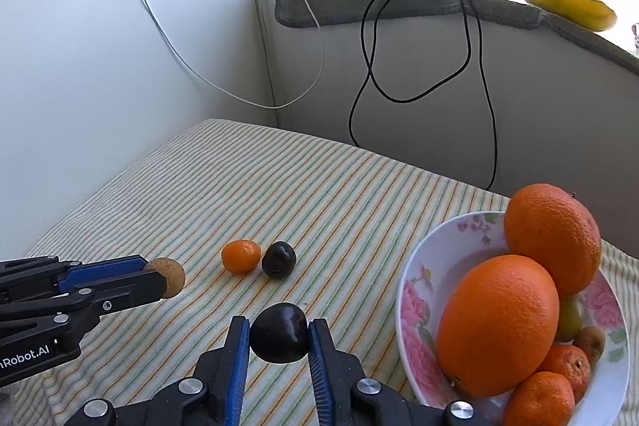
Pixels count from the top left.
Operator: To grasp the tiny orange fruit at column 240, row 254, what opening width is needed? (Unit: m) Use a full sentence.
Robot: Measured across, the tiny orange fruit at column 240, row 254 comes to 0.028 m.
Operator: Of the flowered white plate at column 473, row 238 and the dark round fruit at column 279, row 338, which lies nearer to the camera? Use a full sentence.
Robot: Of the flowered white plate at column 473, row 238 and the dark round fruit at column 279, row 338, the one in front from the camera's view is the dark round fruit.
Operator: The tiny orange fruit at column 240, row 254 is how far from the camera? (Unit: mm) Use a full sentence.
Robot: From the viewpoint of this photo, the tiny orange fruit at column 240, row 254 is 220 mm away.
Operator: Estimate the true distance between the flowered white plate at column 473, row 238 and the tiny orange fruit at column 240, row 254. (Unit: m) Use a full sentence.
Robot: The real-world distance between the flowered white plate at column 473, row 238 and the tiny orange fruit at column 240, row 254 is approximately 0.166 m.
